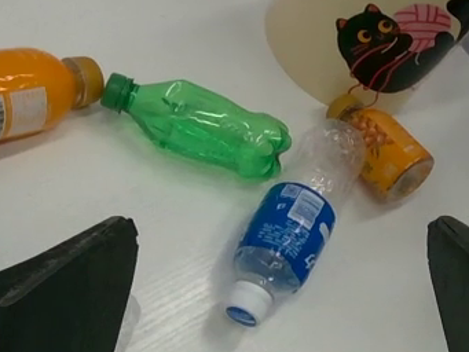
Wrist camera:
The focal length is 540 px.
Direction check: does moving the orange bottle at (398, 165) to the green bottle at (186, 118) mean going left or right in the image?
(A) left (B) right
(A)
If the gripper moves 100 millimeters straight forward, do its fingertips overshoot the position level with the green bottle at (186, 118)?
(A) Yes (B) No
(B)
